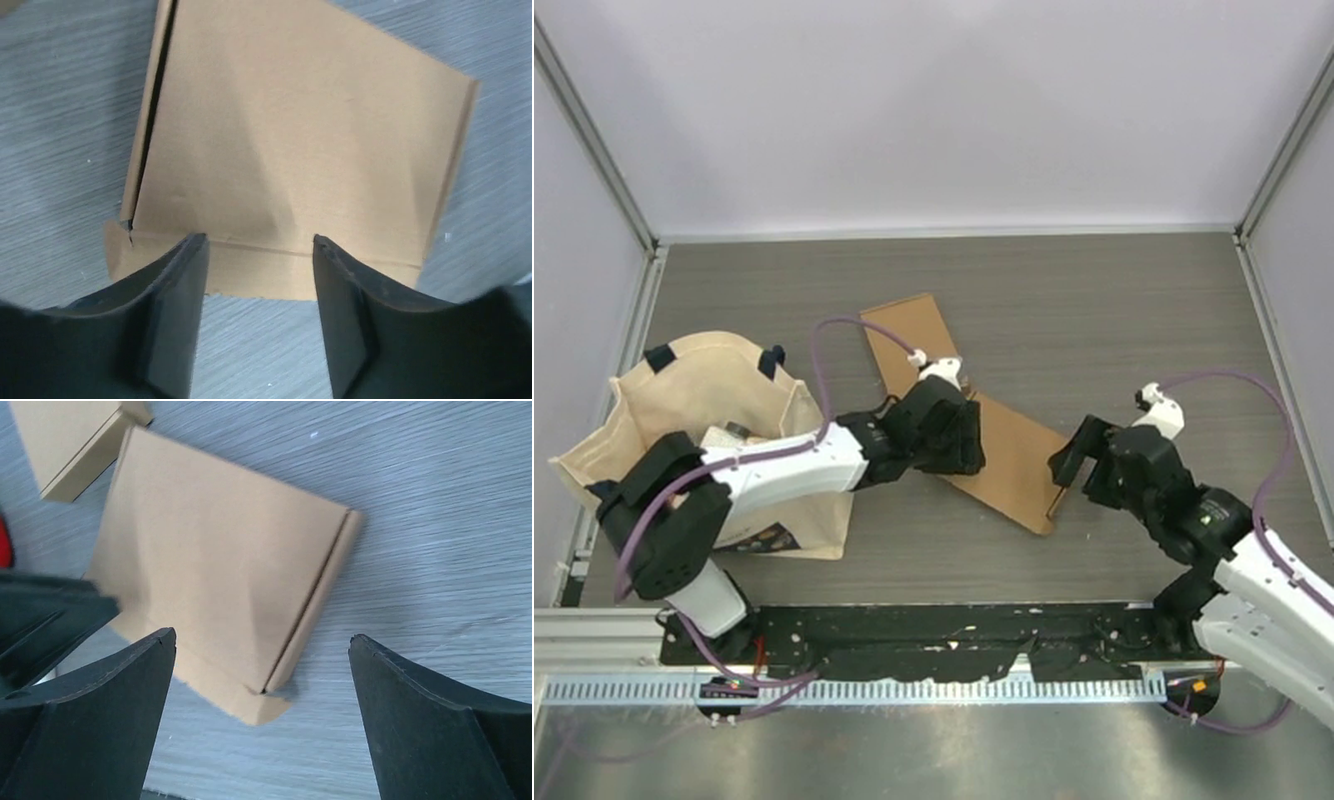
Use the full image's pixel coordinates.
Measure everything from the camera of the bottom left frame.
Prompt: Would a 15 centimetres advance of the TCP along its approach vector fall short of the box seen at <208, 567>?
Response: No

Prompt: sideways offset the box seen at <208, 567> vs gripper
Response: 3.9 centimetres left, more or less.

